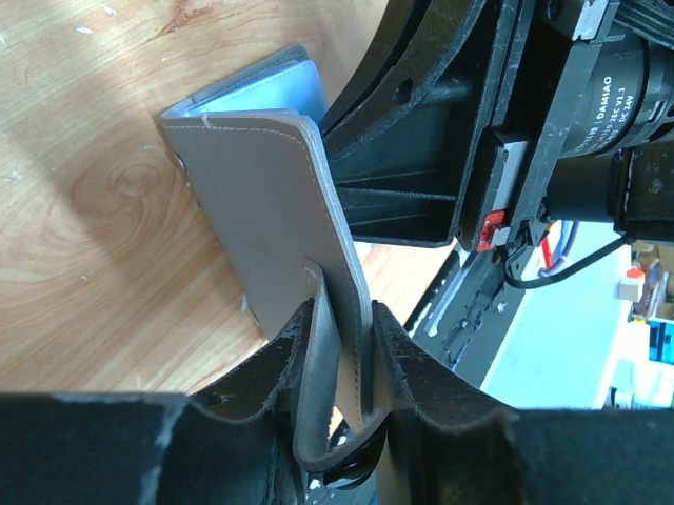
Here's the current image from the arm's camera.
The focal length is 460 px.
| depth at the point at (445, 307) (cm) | 32 |
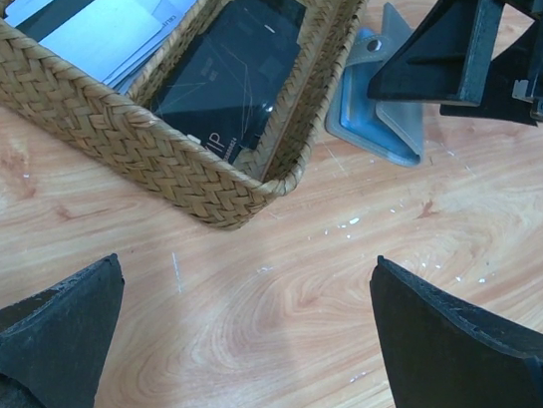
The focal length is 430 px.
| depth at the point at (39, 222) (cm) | 21 |
